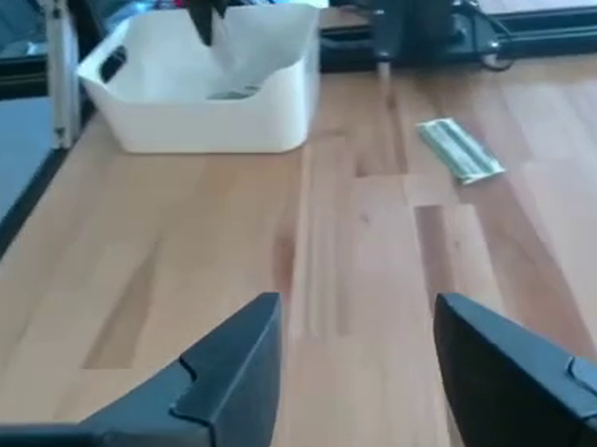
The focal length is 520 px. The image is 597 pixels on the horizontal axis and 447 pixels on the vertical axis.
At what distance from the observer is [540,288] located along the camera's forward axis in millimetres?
318

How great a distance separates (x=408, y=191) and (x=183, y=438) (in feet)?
1.193

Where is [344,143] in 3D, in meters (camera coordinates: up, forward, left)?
(0.070, 0.457, -0.041)

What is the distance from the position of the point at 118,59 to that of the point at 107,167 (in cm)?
11.0

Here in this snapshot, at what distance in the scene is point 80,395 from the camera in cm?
30.5

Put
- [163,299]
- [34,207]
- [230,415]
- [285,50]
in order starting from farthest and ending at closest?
[285,50] > [34,207] > [163,299] > [230,415]

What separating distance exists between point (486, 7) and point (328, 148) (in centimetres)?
30.1

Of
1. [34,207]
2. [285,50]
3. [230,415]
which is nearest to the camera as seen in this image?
[230,415]

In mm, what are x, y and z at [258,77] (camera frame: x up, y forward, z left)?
(151, 535, 40)

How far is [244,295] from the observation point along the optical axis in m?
0.345

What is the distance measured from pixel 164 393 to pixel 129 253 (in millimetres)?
342

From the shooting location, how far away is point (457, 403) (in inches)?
3.62

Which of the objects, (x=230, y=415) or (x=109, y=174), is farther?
(x=109, y=174)

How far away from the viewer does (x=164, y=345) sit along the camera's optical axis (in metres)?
0.323

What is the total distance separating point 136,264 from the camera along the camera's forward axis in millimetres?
380

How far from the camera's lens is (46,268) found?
15.33 inches

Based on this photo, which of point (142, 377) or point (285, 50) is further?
point (285, 50)

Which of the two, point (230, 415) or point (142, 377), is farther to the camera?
point (142, 377)

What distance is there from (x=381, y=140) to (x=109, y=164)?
249mm

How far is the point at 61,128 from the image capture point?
51.8cm

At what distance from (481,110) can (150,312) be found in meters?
0.336

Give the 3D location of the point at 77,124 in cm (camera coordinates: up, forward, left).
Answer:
(9.9, 52.6, 22.1)

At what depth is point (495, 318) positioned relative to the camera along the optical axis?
8.9 cm
